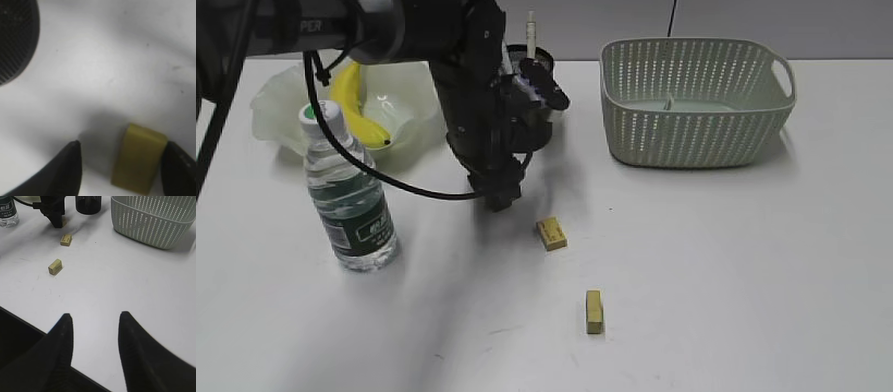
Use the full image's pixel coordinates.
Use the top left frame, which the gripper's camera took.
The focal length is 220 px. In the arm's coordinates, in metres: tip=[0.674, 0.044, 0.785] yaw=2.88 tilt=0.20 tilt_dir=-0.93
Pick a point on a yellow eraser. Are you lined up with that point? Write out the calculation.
Yellow eraser: at (138, 162)
Spot straight below the gripper: (121, 162)
Gap right in the picture ~ 0.010 m
Gap up in the picture ~ 0.002 m
Picture right, in the arm's axes = (cos(yaw), sin(yaw)) = (cos(2.88), sin(2.88)) = (-0.966, 0.259)
Picture up, in the arm's axes = (-sin(yaw), cos(yaw)) = (-0.259, -0.966)
Move = gap right * picture right + gap up * picture up = 0.010 * (-0.966, 0.259) + 0.002 * (-0.259, -0.966) = (-0.010, 0.001) m
New position = tip + move = (0.674, 0.044) + (-0.010, 0.001) = (0.664, 0.045) m
Length of the move = sqrt((-0.010)**2 + 0.001**2) = 0.010 m
Lined up (within 0.02 m)? 0.010 < 0.02, so yes
